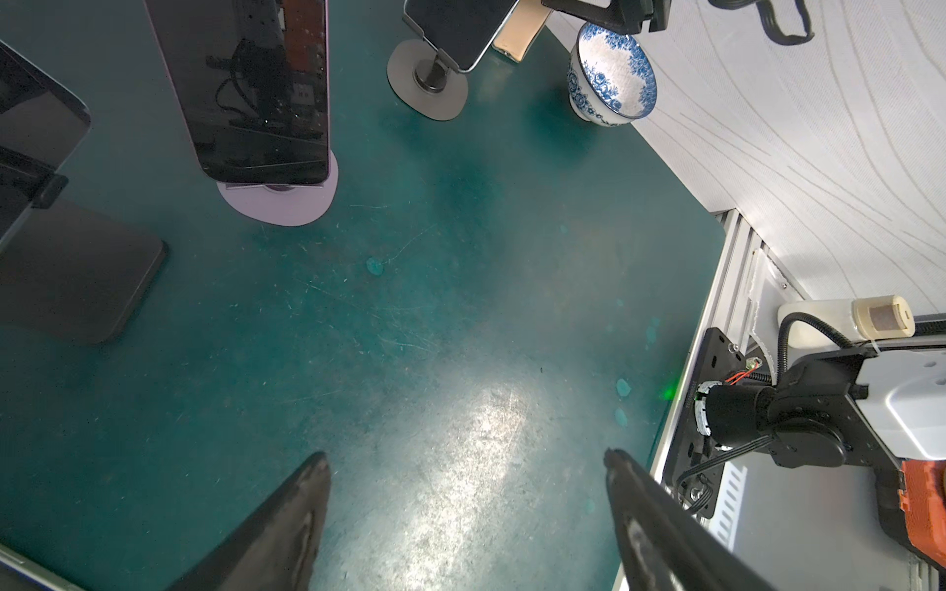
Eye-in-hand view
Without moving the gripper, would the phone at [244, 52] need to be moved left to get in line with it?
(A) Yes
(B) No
(B)

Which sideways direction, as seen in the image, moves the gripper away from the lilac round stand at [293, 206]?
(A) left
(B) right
(B)

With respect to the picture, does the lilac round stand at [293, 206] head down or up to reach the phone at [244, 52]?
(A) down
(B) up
(B)

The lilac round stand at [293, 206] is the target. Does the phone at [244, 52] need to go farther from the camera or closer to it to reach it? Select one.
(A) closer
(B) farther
(B)

